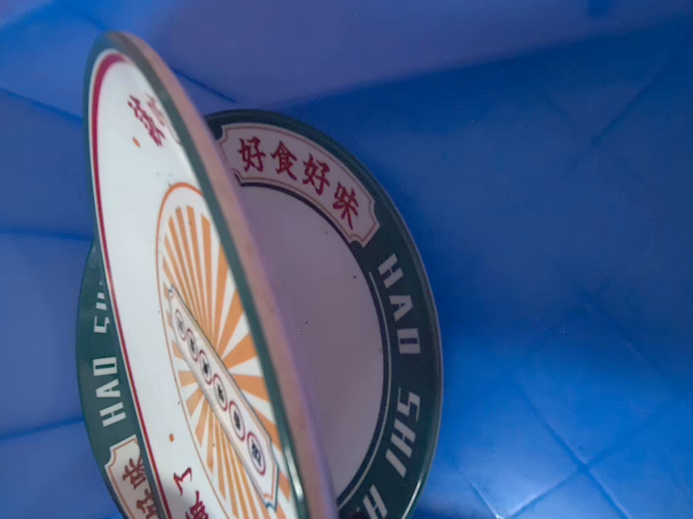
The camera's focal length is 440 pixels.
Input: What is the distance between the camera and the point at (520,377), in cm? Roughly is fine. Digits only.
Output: 15
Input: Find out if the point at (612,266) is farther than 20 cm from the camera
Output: no
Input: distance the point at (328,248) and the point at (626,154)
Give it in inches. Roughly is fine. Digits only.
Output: 4
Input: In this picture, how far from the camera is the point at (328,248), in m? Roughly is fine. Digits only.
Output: 0.18
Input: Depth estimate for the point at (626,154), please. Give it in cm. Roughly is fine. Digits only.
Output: 14
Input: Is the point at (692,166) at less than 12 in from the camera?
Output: yes
